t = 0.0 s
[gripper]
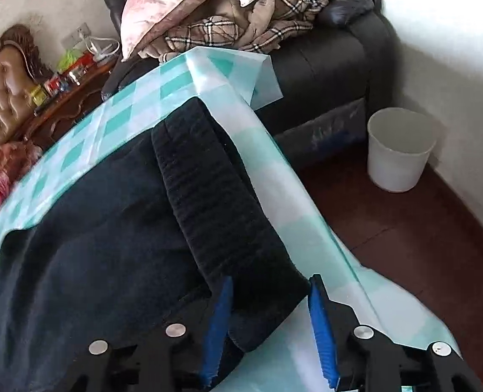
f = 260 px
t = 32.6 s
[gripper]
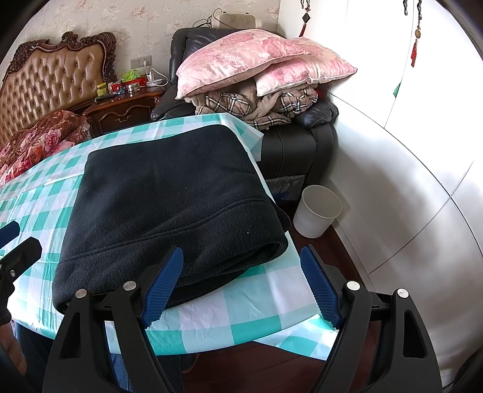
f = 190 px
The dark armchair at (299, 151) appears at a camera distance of 75 cm.
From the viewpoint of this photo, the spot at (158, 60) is 96 cm away.
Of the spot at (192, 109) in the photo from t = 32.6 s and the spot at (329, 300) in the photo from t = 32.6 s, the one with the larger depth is the spot at (192, 109) in the photo from t = 32.6 s.
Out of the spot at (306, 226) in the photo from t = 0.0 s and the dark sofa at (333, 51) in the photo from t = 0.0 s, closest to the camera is the spot at (306, 226) in the photo from t = 0.0 s.
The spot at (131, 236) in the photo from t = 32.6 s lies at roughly 16 cm from the camera.
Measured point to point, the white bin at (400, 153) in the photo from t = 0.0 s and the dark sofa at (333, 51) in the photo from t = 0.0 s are 33 cm apart.
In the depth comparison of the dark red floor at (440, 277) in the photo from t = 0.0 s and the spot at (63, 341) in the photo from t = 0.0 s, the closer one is the spot at (63, 341) in the photo from t = 0.0 s.
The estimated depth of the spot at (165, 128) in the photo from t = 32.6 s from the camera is 44 cm.
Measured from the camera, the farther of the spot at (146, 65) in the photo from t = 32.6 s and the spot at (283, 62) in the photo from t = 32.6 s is the spot at (146, 65) in the photo from t = 32.6 s.
